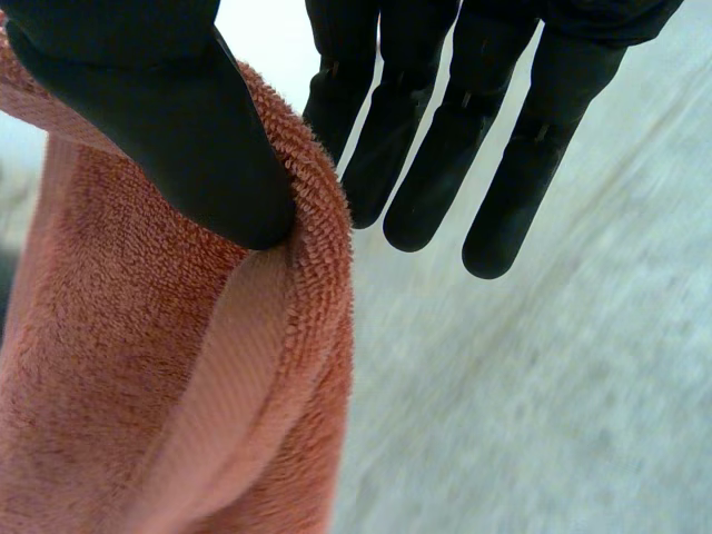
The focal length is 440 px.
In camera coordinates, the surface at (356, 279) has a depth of 79.2 cm.
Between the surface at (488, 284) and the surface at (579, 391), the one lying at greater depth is the surface at (488, 284).
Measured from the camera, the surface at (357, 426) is 70.5 cm away.
